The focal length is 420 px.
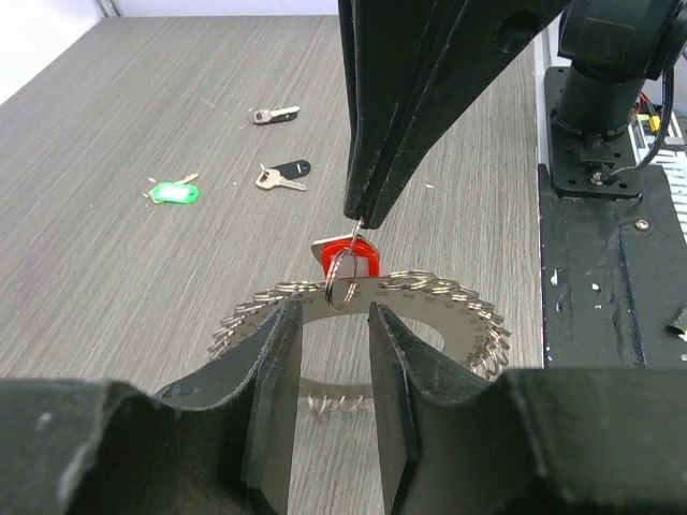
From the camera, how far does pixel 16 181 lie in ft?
1.538

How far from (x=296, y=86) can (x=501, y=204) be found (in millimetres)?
299

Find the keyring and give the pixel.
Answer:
(462, 311)

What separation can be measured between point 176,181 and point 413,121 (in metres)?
0.381

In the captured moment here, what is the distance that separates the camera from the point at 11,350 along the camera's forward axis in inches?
13.20

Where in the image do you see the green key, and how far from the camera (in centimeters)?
(172,192), 42.3 centimeters

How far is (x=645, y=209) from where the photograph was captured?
34.4cm

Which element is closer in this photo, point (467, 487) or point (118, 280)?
point (467, 487)

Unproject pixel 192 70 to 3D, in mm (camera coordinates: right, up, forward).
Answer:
(-209, 260, 575)

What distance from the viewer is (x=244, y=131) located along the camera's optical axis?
0.476 meters

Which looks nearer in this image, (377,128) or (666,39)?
(377,128)

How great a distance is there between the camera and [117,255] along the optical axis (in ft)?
1.260

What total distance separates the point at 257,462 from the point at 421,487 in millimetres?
27

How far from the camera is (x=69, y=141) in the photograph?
506mm

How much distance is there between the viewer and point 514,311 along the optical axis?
0.306 meters

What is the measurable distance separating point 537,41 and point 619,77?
220 millimetres

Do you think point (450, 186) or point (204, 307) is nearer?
point (204, 307)

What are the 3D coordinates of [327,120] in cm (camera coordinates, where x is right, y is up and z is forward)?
(-1.9, 15.5, 47.0)

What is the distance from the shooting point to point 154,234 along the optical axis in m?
0.395
